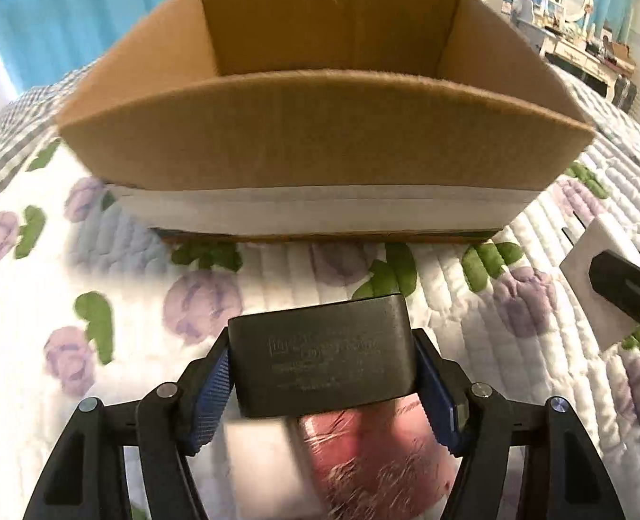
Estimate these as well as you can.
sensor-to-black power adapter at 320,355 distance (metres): 0.094
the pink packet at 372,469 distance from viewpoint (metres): 0.094
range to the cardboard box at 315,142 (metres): 0.086
